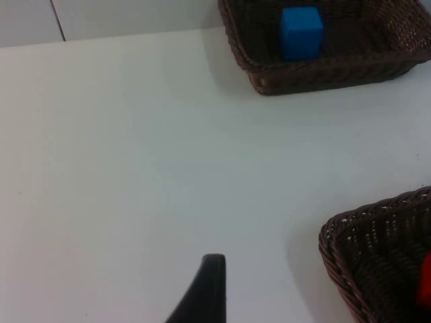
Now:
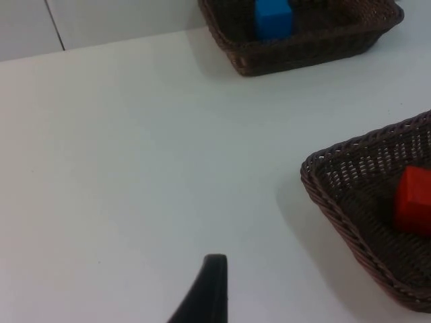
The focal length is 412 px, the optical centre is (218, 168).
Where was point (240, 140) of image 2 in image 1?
[251, 175]
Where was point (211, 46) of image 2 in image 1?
[228, 52]
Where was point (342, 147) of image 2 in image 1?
[369, 209]
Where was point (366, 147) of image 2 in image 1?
[395, 214]
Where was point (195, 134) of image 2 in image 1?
[203, 162]
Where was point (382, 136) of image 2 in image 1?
[414, 202]
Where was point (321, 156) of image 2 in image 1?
[344, 219]
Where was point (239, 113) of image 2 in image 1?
[253, 140]
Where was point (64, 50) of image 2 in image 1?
[64, 40]
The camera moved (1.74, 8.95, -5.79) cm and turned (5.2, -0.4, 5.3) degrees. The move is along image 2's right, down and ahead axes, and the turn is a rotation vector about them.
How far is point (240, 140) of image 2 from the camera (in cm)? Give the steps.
In image 1: (251, 175)
Lens distortion: small
Without the rotation = (251, 175) rotated by (-5.2, 0.4, -5.3) degrees = (256, 209)
Disparity in y = 209 - 140 = 69 px
Pixels from centre = 209 - 168 = 41 px
Depth = (focal length × move down - pixels from centre × move ahead) / disparity = (412 × 8.95 - 41 × (-5.79)) / 69 = (3687.4 - (-237.39)) / 69 = 3924.79 / 69 = 56.9 cm
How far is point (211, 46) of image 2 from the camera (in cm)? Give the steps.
In image 1: (228, 52)
Lens distortion: small
Without the rotation = (228, 52) rotated by (-5.2, 0.4, -5.3) degrees = (222, 91)
Disparity in y = 91 - 46 = 45 px
Pixels from centre = 91 - 168 = -77 px
Depth = (focal length × move down - pixels from centre × move ahead) / disparity = (412 × 8.95 - (-77) × (-5.79)) / 45 = (3687.4 - 445.83) / 45 = 3241.57 / 45 = 72.0 cm
